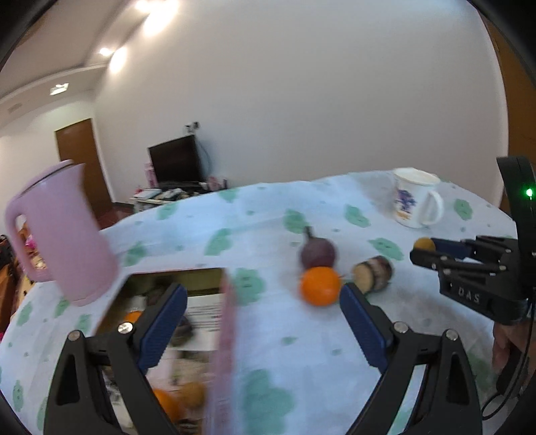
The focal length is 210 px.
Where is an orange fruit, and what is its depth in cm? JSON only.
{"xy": [321, 283], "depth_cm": 20.3}
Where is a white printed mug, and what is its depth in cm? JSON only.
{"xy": [419, 206], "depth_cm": 28.7}
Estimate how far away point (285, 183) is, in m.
0.414
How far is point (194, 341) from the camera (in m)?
0.187
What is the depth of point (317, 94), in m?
1.048
